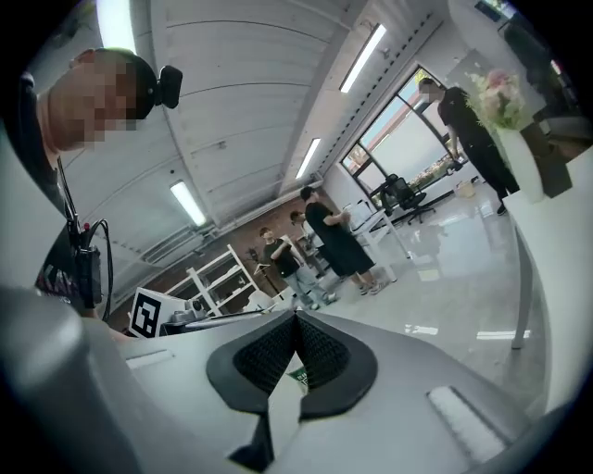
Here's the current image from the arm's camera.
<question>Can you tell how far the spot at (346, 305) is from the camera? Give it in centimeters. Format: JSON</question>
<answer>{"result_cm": 174.1}</answer>
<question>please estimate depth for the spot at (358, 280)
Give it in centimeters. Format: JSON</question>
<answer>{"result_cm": 173.9}</answer>
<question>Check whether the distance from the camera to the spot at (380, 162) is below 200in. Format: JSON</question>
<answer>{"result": true}</answer>
